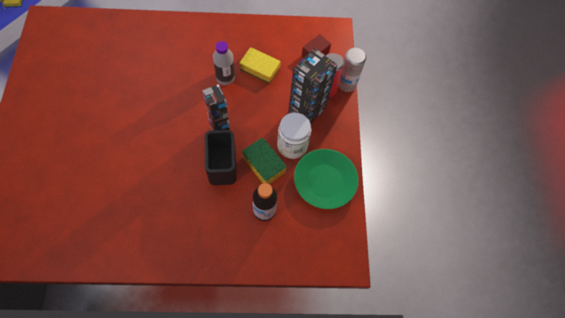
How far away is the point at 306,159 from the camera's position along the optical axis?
44.99 inches

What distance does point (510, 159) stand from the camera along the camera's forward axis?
2.075 metres

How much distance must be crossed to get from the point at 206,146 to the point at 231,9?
148.6 centimetres

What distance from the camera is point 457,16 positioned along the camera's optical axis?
7.893 ft

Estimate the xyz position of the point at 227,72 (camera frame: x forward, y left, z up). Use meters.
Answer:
(1.190, 0.145, 0.228)

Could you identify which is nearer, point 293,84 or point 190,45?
point 293,84

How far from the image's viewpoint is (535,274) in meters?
1.864

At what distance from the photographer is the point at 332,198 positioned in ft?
3.663

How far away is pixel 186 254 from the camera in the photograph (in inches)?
41.35

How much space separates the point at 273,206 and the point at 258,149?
177mm

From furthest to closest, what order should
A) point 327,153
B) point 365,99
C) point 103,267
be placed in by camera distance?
point 365,99
point 327,153
point 103,267

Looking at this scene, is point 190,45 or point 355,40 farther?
point 355,40

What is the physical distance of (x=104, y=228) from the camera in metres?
1.066

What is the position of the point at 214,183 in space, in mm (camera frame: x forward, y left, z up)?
(1112, 167, -61)

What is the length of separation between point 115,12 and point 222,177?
0.638 m

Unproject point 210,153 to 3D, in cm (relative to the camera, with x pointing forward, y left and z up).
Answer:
(115.2, 18.3, 1.5)

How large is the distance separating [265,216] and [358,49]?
481 millimetres

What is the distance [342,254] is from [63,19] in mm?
1028

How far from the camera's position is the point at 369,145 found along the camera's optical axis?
2070 mm

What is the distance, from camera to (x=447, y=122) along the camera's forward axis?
2138mm

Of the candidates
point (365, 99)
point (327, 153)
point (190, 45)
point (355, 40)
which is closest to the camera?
point (327, 153)

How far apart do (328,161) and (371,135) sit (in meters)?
0.988
